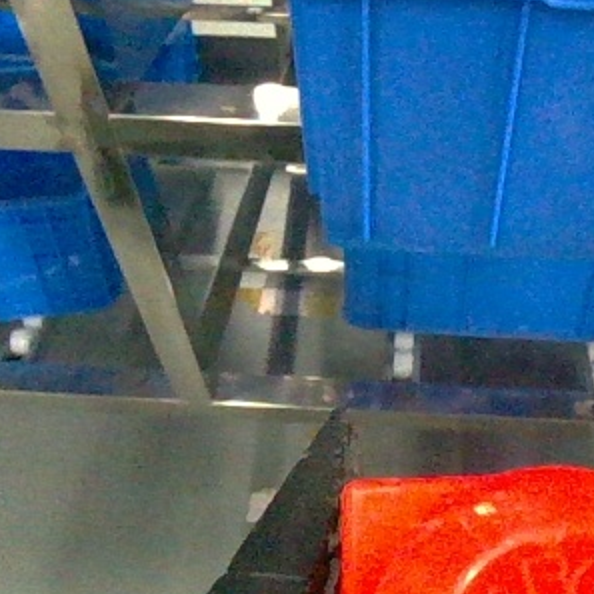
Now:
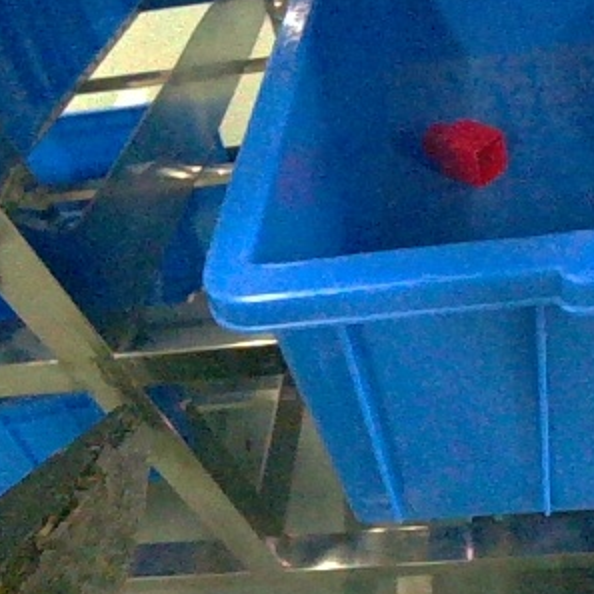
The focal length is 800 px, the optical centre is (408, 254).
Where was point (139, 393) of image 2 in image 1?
[118, 159]
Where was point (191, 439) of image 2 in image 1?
[153, 230]
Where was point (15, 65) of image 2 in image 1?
out of view
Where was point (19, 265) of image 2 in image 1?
out of view
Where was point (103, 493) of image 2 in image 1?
on the gripper
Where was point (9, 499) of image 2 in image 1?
on the gripper
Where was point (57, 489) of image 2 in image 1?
on the gripper
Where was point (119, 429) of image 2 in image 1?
on the gripper
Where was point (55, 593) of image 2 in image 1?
on the gripper
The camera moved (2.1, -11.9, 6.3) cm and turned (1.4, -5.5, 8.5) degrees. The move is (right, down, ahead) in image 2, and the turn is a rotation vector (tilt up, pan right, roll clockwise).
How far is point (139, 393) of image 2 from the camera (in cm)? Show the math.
Same point in image 1: (118, 159)
Lens distortion: small
With the camera's turn undone = (118, 159) rotated by (-1.4, 5.5, -8.5) degrees = (193, 218)
Parallax in y = 218 - 393 = -175 px
Pixels from centre = 218 - 254 = -36 px
Depth = (focal length · move down - pixels from centre · move ahead) / parallax = (800 · (-11.9) - (-36) · 6.3) / (-175) = (-9520 - (-226.8)) / (-175) = -9293.2 / (-175) = 53.1 cm
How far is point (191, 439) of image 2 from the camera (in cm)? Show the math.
Same point in image 1: (153, 230)
Lens distortion: small
With the camera's turn undone = (153, 230) rotated by (-1.4, 5.5, -8.5) degrees = (236, 281)
Parallax in y = 281 - 439 = -158 px
Pixels from centre = 281 - 254 = 27 px
Depth = (focal length · move down - pixels from centre · move ahead) / parallax = (800 · (-11.9) - 27 · 6.3) / (-158) = (-9520 - 170.1) / (-158) = -9690.1 / (-158) = 61.3 cm
